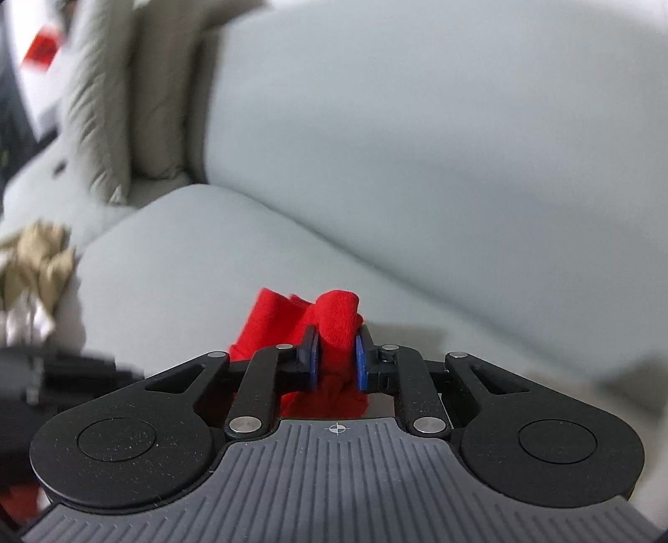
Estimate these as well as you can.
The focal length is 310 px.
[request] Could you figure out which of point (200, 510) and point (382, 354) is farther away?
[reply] point (382, 354)
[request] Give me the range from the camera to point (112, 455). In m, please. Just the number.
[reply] 0.042
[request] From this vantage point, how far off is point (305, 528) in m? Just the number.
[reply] 0.035
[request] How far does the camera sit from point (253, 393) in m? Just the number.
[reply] 0.070
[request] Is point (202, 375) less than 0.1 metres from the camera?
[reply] yep
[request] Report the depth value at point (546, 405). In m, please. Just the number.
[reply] 0.057
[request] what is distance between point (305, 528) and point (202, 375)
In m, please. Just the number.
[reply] 0.052
